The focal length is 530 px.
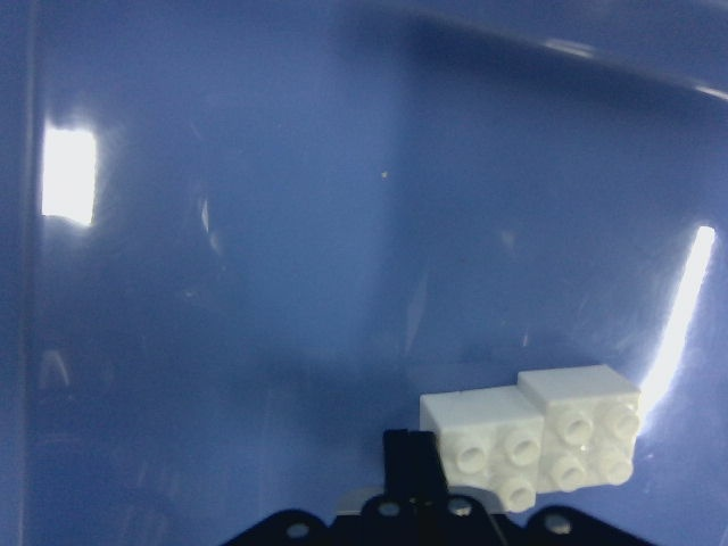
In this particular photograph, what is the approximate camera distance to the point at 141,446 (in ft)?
0.495

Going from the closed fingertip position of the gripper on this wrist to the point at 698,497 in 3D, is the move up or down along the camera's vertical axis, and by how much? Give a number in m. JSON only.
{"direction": "down", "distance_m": 0.029}

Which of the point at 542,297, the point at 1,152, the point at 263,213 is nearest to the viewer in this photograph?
the point at 1,152

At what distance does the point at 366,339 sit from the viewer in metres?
0.156

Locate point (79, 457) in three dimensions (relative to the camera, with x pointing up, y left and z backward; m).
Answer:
(-0.051, 0.081, -0.148)

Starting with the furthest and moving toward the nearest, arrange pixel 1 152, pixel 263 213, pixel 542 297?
pixel 542 297
pixel 263 213
pixel 1 152

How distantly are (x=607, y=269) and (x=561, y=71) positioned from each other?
0.205ft

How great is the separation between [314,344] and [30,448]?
8.1cm

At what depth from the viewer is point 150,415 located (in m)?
0.149

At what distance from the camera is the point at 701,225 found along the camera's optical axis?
0.170 m

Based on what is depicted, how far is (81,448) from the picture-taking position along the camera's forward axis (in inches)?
5.80

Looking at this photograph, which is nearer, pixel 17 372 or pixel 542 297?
pixel 17 372

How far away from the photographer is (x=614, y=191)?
16.0 cm

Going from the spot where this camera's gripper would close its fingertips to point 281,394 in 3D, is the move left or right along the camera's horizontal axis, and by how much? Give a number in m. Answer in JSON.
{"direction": "left", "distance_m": 0.038}

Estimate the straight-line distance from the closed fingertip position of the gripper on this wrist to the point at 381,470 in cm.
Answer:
1.3

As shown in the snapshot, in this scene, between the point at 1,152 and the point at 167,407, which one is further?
the point at 167,407

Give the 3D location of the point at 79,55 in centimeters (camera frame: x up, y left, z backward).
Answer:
(5.1, 6.7, -12.2)

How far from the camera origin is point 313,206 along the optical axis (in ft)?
0.468

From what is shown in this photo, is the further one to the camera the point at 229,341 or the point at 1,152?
the point at 229,341

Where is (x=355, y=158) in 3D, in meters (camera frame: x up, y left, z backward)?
(0.031, 0.003, -0.141)

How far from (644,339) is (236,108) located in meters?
0.148

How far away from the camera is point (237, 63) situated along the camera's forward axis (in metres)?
0.129

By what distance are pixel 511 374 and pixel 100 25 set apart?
0.148 meters

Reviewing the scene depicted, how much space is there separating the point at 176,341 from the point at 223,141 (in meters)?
0.056

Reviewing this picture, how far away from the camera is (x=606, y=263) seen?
0.544ft

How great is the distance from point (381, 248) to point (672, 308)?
0.103 metres

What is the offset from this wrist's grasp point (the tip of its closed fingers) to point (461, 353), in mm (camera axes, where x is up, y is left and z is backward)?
(33, -17, -4)
